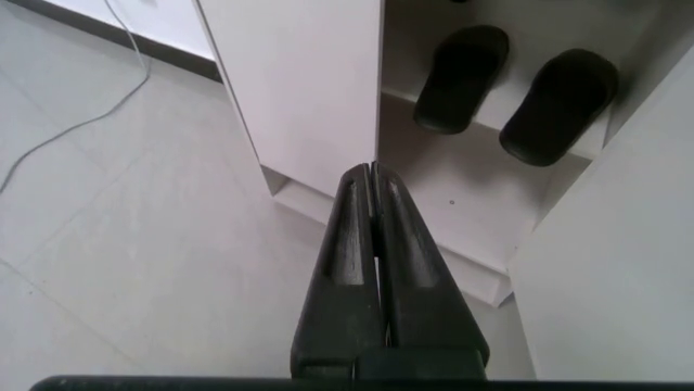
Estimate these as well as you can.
> I need to know which is nearer the camera, pixel [75, 106] or pixel [222, 35].
It looks like pixel [222, 35] is nearer.
> Depth of pixel [244, 243] from the viewer?
83.4 centimeters, roughly.
> how far is pixel [518, 240] from pixel [75, 106] in real life
Approximately 132.5 centimeters.
